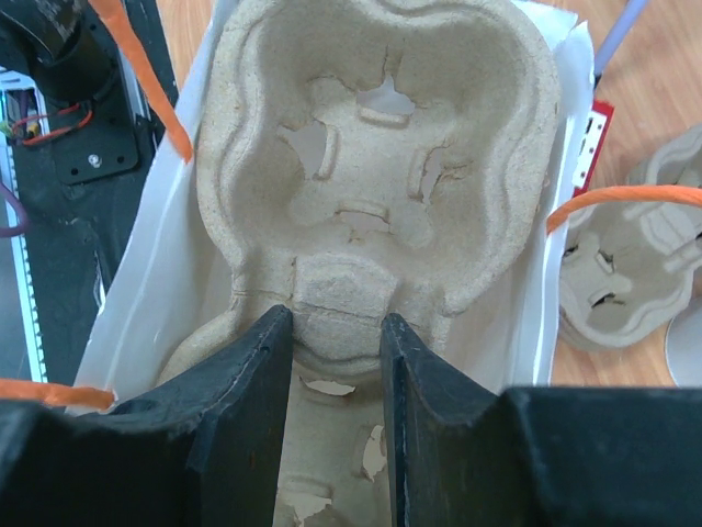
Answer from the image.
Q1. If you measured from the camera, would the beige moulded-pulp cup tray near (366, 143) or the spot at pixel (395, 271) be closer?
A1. The spot at pixel (395, 271).

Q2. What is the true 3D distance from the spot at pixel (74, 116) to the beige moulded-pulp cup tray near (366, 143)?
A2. 358 millimetres.

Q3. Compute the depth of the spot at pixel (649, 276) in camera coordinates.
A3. 347 millimetres.

